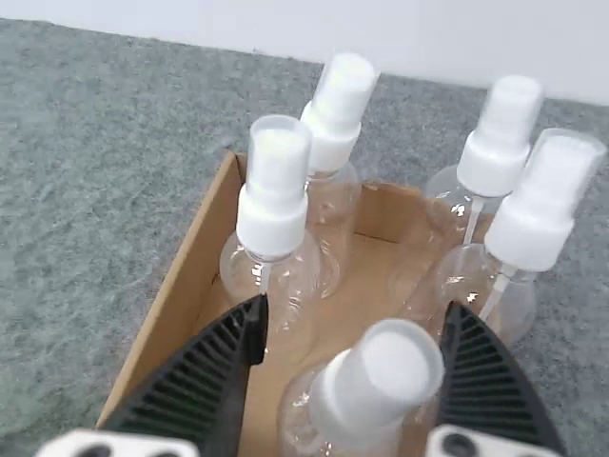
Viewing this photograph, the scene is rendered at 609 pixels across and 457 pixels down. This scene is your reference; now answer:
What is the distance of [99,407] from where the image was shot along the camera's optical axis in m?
0.22

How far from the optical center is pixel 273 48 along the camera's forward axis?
0.39 meters

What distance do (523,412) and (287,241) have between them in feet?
0.27

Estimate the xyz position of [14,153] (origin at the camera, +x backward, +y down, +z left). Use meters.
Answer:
(-0.316, -0.056, 0.220)

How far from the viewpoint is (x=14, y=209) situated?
28.8 centimetres

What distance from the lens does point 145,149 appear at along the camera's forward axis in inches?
12.77

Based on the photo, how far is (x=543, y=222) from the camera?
0.456 ft

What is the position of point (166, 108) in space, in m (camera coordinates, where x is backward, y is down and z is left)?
(-0.350, -0.099, 0.119)

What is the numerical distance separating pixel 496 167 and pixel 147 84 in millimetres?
308

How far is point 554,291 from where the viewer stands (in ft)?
0.89

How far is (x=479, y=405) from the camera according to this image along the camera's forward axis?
0.09 meters

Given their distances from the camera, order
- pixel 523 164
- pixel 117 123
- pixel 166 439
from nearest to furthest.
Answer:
pixel 166 439 < pixel 523 164 < pixel 117 123

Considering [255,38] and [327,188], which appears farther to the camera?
[255,38]

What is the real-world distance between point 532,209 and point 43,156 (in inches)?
12.78

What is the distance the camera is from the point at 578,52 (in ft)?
1.14

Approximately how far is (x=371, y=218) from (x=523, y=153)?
119 millimetres

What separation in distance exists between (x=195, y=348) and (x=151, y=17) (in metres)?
0.38

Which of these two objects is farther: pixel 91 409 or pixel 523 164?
pixel 91 409

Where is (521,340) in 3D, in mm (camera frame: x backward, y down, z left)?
(-252, 65, -122)

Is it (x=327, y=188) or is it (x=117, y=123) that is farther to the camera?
(x=117, y=123)

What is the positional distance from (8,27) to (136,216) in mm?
277

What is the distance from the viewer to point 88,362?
23.5 cm

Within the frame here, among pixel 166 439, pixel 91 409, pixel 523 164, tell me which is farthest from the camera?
pixel 91 409
